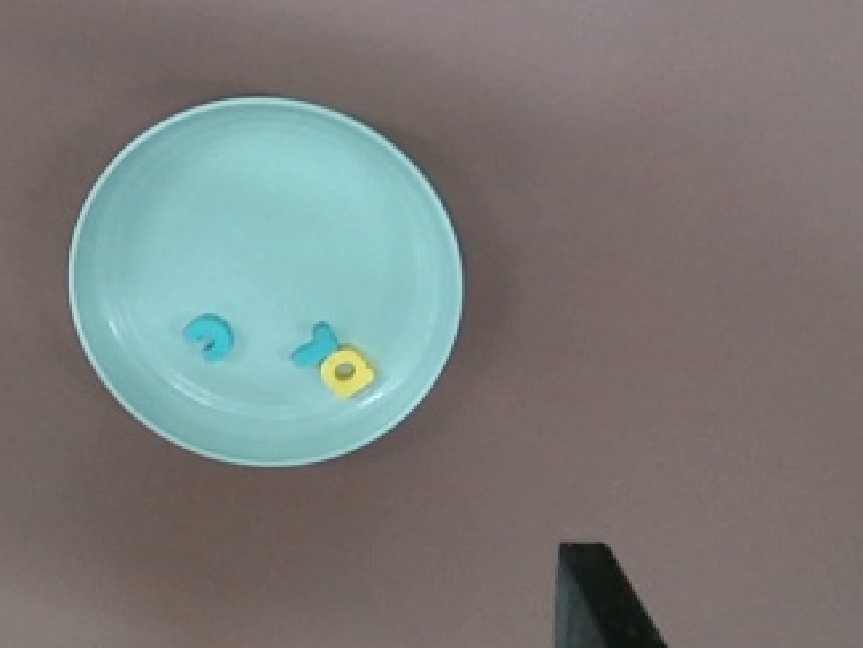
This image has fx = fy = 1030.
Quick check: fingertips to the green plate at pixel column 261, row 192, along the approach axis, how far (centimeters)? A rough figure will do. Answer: The green plate at pixel column 261, row 192: 37 cm.
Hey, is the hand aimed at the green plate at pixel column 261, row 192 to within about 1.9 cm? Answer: no
